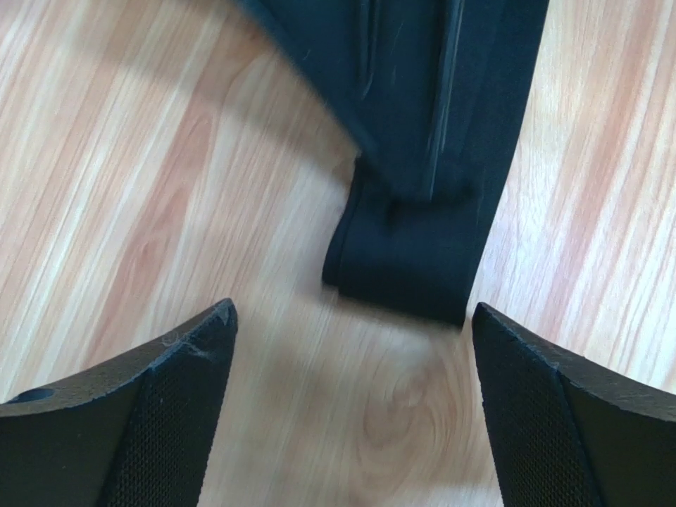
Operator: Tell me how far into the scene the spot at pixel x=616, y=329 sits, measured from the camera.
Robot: 15.3 centimeters.
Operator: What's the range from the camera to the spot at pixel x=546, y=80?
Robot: 16.6 centimeters.
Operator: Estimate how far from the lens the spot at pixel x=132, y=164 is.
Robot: 16.3 centimeters.
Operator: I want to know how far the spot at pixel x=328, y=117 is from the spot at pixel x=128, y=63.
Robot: 7.5 centimeters.
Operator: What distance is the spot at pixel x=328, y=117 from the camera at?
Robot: 16.5 centimeters.
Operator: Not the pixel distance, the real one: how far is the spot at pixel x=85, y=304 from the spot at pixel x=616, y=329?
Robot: 18.2 centimeters.
